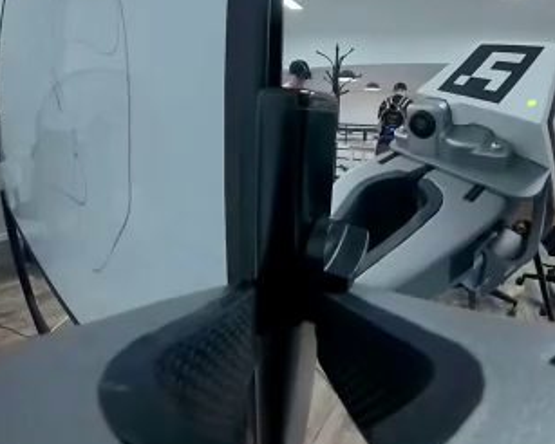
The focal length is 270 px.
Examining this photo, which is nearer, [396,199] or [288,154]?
[288,154]

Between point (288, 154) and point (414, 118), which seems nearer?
point (288, 154)

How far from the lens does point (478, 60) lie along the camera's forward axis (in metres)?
0.13

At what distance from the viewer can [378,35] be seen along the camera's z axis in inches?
158.39

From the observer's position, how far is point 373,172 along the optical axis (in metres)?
0.17

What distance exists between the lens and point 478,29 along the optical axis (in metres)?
3.23

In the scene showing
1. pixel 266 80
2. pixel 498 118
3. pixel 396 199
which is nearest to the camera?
pixel 266 80

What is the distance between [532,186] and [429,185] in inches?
2.12

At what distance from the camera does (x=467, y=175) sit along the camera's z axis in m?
0.13

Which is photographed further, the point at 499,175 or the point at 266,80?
the point at 499,175

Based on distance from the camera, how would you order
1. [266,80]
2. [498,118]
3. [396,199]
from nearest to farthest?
[266,80] → [498,118] → [396,199]

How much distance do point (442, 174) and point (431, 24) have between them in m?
5.46

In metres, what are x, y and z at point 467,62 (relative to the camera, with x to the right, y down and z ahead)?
(0.127, -0.099, 0.136)

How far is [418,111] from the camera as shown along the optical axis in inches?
5.65

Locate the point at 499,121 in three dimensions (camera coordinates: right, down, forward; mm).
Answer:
(117, -46, 112)

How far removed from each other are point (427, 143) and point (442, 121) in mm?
17

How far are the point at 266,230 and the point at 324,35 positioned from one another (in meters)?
5.52

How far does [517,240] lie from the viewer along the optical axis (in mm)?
144

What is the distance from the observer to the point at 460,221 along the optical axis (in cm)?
11.7

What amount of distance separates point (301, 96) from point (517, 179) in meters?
0.12

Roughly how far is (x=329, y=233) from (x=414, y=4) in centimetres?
568.7

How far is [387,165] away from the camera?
17.0 centimetres

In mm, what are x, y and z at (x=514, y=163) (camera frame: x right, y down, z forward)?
(127, -24, 116)
